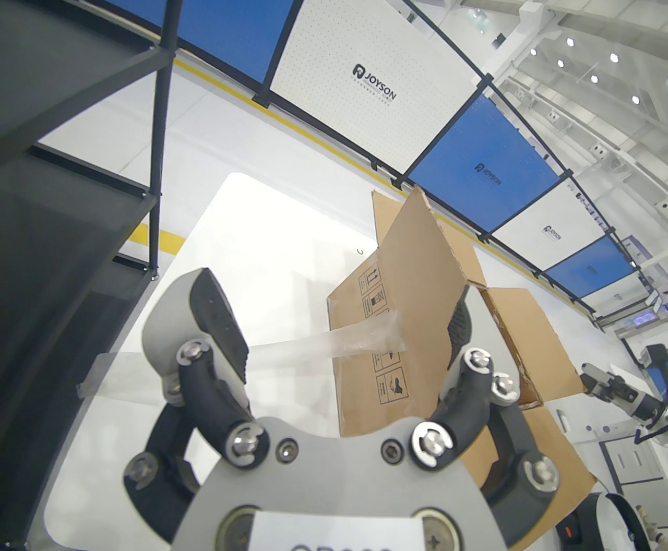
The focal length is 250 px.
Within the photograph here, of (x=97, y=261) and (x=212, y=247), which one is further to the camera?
(x=97, y=261)

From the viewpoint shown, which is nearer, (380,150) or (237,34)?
(237,34)

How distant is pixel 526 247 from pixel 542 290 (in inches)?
26.93

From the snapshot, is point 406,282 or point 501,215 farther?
point 501,215

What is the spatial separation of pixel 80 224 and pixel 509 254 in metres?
4.027

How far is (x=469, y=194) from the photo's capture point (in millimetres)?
2695

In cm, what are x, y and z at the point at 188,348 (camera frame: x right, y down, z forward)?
(-4.9, 2.4, 7.9)

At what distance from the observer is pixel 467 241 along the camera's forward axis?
555mm

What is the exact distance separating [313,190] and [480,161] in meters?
1.772

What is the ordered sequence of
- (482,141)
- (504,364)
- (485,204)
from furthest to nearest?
(485,204) > (482,141) > (504,364)

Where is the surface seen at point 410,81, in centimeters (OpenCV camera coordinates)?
(55.7, -154.1, 190.9)

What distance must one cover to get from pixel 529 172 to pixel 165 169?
3.120 metres

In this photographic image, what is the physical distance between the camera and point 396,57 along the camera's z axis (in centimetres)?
178.5

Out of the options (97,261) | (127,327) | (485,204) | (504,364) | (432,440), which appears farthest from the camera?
(485,204)

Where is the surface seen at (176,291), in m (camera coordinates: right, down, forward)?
(-0.060, 0.006, 0.090)

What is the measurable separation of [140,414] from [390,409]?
277 mm

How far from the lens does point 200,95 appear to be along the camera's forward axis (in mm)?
1643

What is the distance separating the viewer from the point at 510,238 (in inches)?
122.39

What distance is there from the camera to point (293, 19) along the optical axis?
5.299 feet

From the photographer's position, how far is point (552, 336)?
0.481m

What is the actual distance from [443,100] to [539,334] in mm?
2244

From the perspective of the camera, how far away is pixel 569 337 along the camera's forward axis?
2970 millimetres

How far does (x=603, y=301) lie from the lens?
12.915 ft
